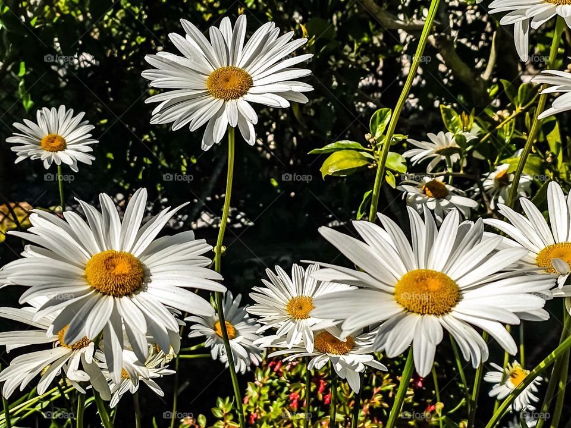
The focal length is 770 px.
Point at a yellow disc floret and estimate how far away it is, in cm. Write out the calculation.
Location: (427, 292)
Edges: (394, 288), (460, 296)
Apparent span = √((460 - 394)² + (296 - 288)²) = 66 px
Actual span ≈ 2.1 cm
Depth = focal length · actual span / apparent span = 770 · 2.1 / 66 = 24.5 cm
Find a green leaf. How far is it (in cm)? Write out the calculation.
Location: (338, 147)
Edges: (309, 152), (364, 147)
Apparent span = √((364 - 309)² + (152 - 147)²) = 55 px
Actual span ≈ 2.6 cm
Depth = focal length · actual span / apparent span = 770 · 2.6 / 55 = 36.4 cm
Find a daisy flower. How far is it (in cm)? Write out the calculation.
Location: (429, 287)
Edges: (313, 274), (543, 299)
Apparent span = √((543 - 313)² + (299 - 274)²) = 231 px
Actual span ≈ 7.4 cm
Depth = focal length · actual span / apparent span = 770 · 7.4 / 231 = 24.7 cm
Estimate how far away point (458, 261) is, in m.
0.261
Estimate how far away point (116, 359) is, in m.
0.240
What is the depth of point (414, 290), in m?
0.248
